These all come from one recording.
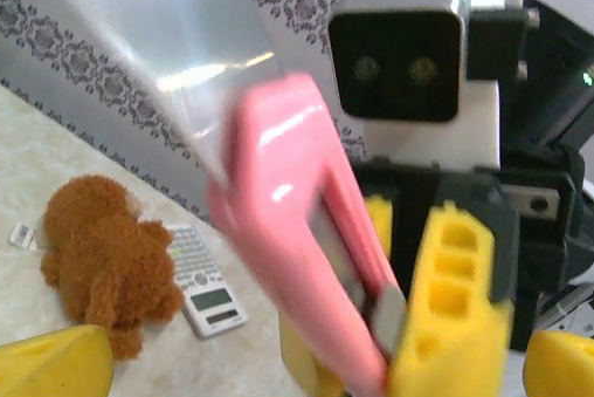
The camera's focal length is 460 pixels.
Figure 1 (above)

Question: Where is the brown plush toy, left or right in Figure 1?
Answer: left

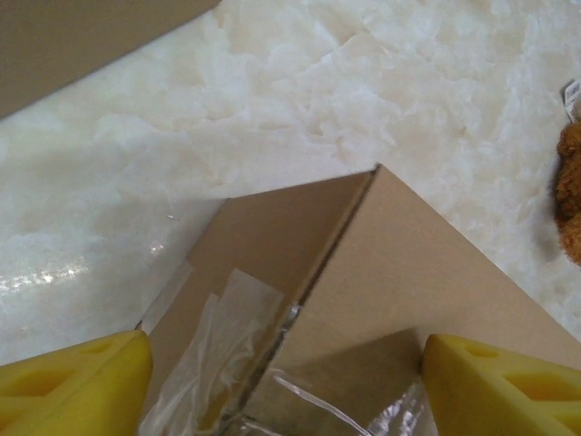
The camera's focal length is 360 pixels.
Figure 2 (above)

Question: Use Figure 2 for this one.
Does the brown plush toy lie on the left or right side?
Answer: right

